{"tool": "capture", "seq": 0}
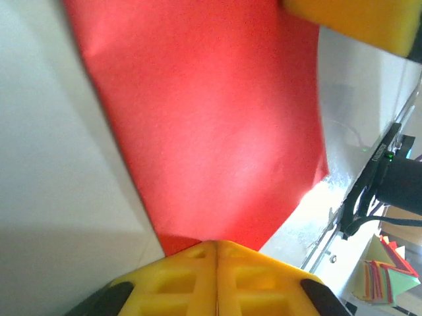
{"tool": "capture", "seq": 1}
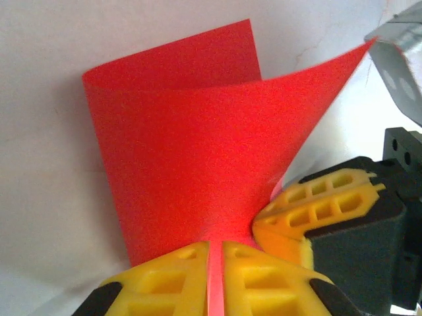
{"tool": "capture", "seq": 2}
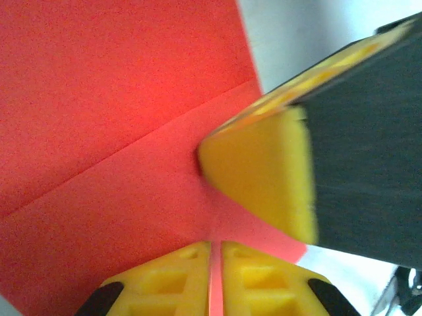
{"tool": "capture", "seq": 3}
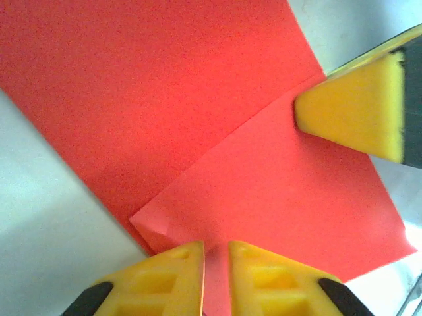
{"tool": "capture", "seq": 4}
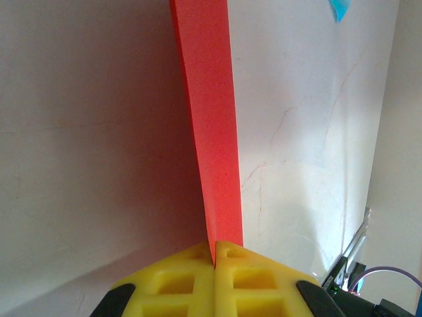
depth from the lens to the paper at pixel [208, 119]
0.128 metres
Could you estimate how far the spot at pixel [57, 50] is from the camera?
0.081 metres
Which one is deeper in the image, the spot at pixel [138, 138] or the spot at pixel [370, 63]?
the spot at pixel [370, 63]
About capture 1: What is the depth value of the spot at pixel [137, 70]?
0.089 metres
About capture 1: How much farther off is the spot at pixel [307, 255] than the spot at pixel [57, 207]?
0.031 metres
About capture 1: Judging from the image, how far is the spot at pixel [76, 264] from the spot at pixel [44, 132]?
0.046 metres
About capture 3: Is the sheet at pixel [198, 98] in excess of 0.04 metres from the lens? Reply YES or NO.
YES
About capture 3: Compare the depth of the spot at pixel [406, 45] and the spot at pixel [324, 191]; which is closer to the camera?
the spot at pixel [406, 45]
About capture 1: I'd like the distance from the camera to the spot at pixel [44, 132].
0.075 metres
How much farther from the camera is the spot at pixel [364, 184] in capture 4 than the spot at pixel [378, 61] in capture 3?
0.419 metres
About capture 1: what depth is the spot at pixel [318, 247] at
0.109 metres
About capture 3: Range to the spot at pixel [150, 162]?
0.085 metres
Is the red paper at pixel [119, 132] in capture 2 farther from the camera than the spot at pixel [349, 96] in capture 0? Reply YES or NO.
NO
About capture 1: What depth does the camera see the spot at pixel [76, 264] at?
0.087 metres
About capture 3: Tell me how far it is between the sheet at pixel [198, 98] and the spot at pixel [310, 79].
0.059 metres
